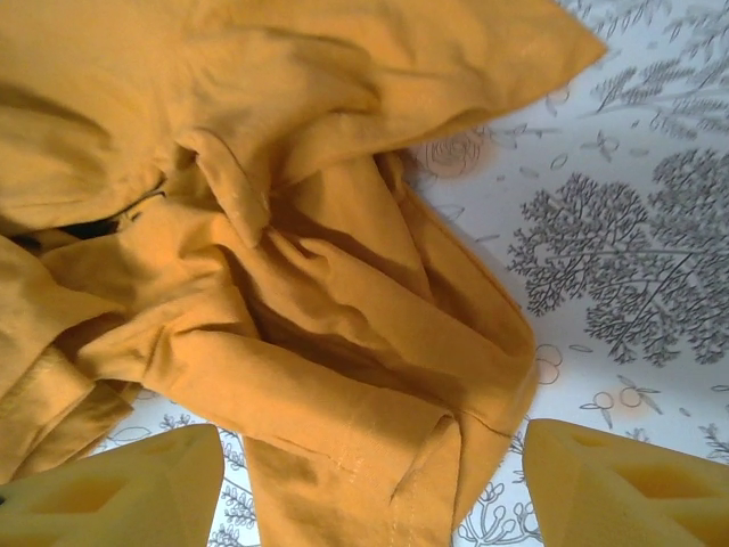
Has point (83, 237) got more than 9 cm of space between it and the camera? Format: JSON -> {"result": true}
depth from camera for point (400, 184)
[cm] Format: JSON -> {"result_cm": 18.6}
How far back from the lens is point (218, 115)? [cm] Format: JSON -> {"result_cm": 17.3}
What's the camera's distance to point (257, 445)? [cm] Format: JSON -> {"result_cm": 17.9}
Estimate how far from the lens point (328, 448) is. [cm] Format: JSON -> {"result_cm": 15.0}
